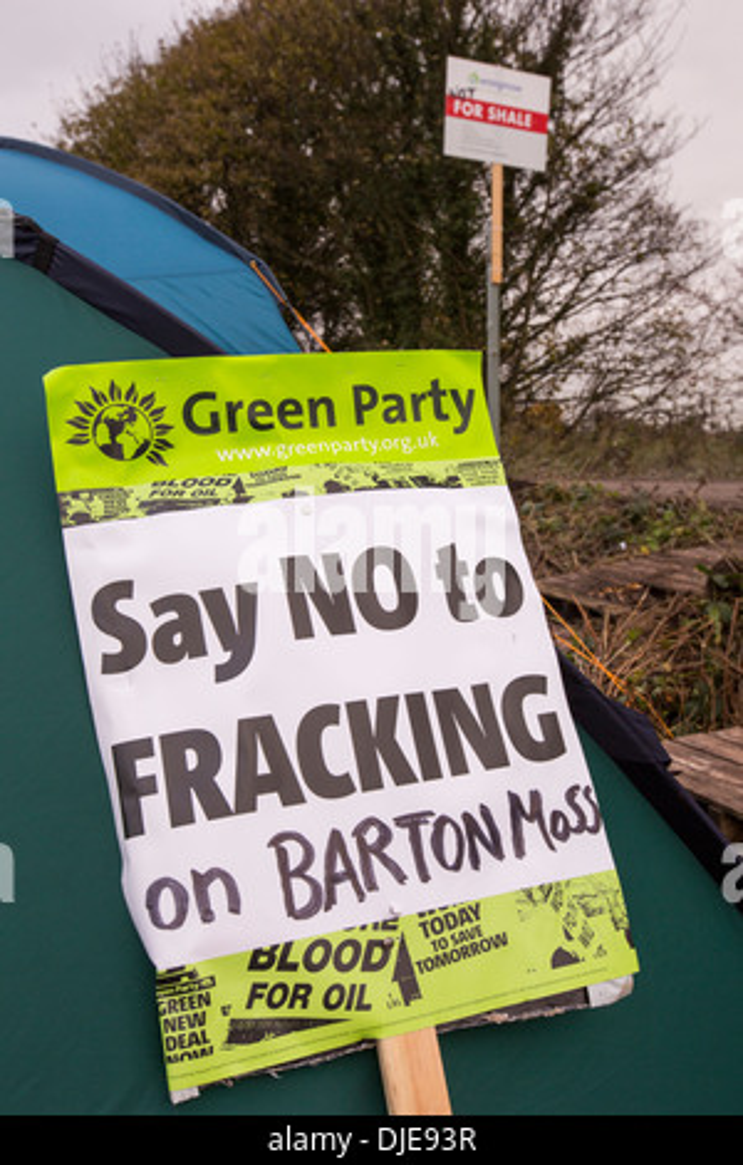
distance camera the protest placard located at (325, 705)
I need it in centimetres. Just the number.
106.1
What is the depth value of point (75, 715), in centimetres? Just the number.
106.5
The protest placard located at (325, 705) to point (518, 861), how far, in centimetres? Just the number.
20.9
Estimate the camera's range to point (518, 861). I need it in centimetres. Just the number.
108.7
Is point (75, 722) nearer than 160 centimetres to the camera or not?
yes
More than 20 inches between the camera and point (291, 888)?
yes
